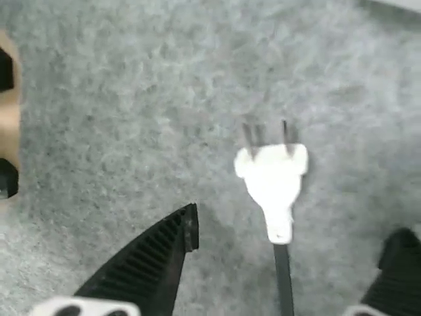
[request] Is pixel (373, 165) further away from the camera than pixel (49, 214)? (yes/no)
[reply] No
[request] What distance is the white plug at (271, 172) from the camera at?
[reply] About 11.4 cm from the camera.
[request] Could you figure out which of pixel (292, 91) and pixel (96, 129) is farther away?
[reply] Pixel (96, 129) lies farther out.
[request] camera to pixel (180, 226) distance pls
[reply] Approximately 11.1 cm.
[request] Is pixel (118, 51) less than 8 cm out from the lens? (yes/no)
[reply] No
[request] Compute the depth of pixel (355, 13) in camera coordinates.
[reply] 8.9 cm from the camera.
